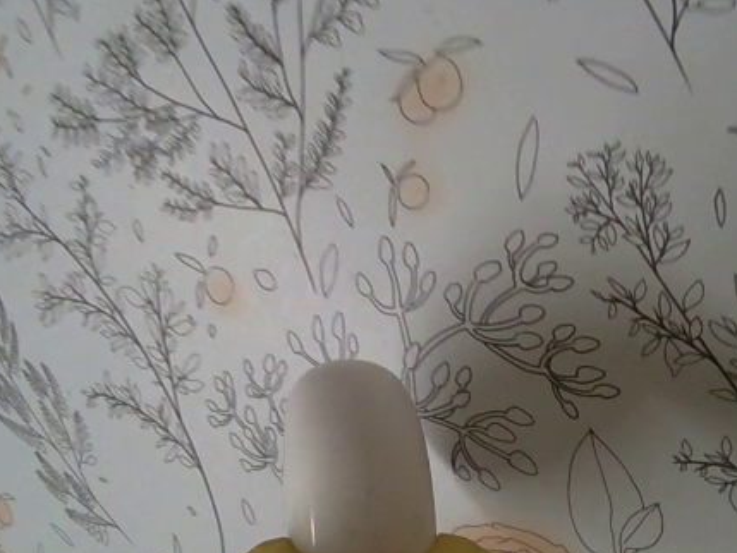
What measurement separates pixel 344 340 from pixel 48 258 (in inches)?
3.76

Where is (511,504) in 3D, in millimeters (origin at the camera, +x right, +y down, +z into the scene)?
(29, 46, 135)

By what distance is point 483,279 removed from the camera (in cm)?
13.0

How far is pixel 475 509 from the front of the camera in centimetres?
13.8

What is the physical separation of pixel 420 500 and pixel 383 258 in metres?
0.06

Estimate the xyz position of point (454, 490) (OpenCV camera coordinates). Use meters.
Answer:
(0.018, 0.045, 0.140)

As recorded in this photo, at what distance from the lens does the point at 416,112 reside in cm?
13.1

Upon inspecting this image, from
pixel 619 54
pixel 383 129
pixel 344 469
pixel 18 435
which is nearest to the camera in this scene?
pixel 344 469

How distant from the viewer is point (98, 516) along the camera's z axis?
196mm

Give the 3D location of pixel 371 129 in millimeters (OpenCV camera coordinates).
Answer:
(1, -29, 136)

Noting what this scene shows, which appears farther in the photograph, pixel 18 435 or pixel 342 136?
pixel 18 435

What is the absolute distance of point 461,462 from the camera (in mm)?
138

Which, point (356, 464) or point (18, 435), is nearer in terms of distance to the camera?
point (356, 464)

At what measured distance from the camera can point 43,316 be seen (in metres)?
0.19

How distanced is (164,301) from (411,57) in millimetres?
86

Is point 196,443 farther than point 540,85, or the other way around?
point 196,443

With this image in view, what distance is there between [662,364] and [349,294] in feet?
0.21

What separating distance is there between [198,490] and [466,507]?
0.08m

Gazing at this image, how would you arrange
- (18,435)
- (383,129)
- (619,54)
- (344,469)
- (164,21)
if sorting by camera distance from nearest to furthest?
1. (344,469)
2. (619,54)
3. (383,129)
4. (164,21)
5. (18,435)

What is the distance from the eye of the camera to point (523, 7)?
0.12m

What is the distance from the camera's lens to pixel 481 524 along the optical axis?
5.44 inches

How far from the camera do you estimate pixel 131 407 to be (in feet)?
0.59

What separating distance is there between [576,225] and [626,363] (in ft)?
0.09
